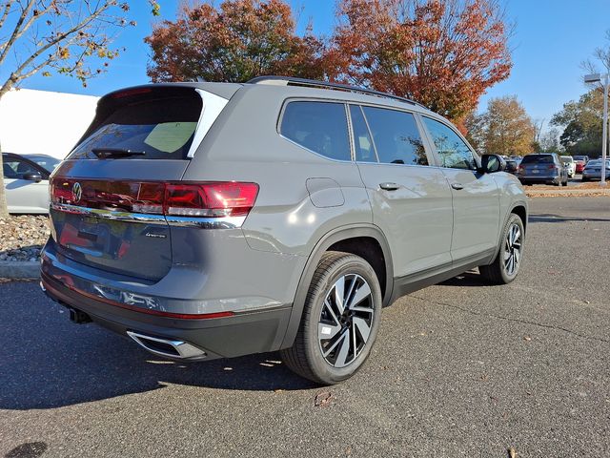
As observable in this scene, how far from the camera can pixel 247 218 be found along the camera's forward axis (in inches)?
95.0

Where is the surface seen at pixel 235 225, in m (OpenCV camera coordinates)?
(-0.35, -0.02, 2.37)

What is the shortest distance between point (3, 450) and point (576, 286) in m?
5.51

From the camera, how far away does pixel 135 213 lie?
8.11ft

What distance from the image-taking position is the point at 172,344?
2367mm

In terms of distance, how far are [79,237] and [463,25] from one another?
15.4m

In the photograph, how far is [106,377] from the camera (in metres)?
3.19

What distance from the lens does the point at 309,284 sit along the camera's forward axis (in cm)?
274

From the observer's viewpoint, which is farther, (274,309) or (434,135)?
(434,135)

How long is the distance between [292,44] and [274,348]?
56.1 feet

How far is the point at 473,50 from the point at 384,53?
2923 millimetres

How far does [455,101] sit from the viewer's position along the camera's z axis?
623 inches

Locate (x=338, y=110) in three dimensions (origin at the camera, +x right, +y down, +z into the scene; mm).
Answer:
(239, -839, 3330)

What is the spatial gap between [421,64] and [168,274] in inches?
603

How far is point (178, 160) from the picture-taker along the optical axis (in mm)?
2439

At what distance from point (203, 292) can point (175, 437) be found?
0.85m

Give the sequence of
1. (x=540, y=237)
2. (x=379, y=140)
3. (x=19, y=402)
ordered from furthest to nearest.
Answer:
(x=540, y=237) > (x=379, y=140) > (x=19, y=402)

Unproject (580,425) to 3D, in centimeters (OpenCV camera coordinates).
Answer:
(153, 108, 261)

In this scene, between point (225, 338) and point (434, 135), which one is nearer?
point (225, 338)

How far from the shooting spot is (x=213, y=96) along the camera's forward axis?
2.64 metres

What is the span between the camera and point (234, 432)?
8.40ft

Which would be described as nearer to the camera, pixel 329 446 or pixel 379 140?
pixel 329 446

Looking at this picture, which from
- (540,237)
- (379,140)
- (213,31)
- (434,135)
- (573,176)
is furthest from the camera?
(573,176)
